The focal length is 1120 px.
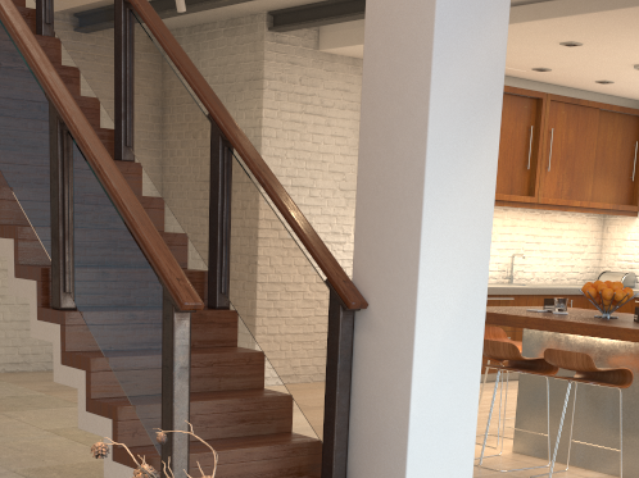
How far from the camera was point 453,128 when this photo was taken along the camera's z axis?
16.6 ft

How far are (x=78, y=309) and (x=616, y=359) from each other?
10.4 ft

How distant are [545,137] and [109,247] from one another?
22.8ft

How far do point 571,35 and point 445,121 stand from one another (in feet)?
13.1

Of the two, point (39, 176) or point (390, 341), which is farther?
point (39, 176)

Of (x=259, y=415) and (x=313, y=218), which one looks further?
(x=313, y=218)

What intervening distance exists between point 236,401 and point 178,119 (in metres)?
1.73

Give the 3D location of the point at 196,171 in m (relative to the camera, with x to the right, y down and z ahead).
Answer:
(-0.65, -0.34, 6.23)

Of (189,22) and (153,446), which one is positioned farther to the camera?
(189,22)

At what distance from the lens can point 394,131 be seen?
5126 millimetres

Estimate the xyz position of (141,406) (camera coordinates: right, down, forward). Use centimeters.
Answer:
(-79, 73, 493)

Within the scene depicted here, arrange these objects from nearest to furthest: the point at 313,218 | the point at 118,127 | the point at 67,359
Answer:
1. the point at 67,359
2. the point at 118,127
3. the point at 313,218

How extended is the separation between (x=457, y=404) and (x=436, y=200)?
93 cm

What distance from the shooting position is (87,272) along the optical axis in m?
5.31

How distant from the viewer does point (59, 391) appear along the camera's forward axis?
8965 mm

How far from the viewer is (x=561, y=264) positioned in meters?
12.2

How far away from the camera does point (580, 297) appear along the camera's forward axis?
1154 centimetres

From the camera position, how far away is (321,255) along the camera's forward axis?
5354 mm

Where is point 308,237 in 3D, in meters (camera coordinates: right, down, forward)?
(-0.05, 0.00, 5.43)

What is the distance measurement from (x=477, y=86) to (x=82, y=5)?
303 centimetres

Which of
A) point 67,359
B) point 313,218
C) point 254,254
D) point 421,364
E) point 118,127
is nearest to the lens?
point 421,364

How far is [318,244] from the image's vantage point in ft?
17.8

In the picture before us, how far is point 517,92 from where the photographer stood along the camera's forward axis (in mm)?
10981
